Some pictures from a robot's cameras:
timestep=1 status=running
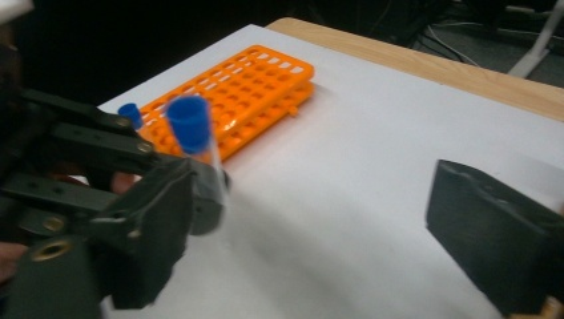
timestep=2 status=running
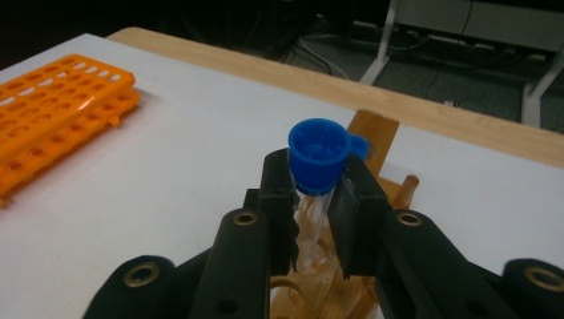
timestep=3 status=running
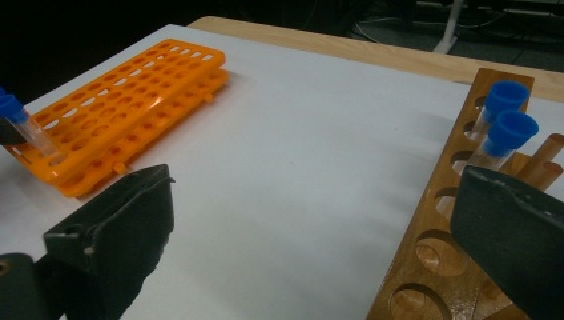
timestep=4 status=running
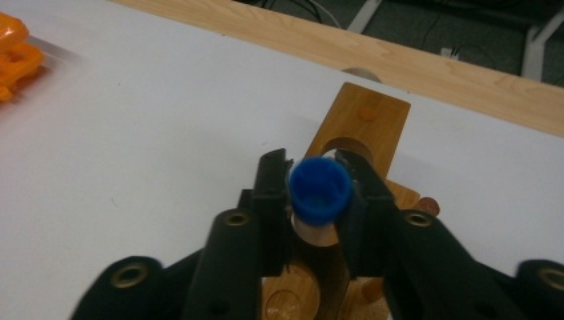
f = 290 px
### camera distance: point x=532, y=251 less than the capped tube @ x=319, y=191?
No

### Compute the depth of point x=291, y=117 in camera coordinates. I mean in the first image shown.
Roughly 15.1 inches

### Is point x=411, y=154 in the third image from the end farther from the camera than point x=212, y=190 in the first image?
Yes

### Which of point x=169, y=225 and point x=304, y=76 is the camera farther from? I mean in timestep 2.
Point x=304, y=76

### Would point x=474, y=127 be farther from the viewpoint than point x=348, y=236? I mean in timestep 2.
Yes

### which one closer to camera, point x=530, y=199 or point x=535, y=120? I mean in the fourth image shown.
Point x=530, y=199

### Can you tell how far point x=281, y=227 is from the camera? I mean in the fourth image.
Roughly 3.0 inches

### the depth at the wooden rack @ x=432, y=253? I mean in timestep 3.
Roughly 5.3 inches

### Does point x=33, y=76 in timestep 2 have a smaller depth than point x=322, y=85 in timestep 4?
No

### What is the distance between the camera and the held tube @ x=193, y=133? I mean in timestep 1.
Roughly 4.1 inches

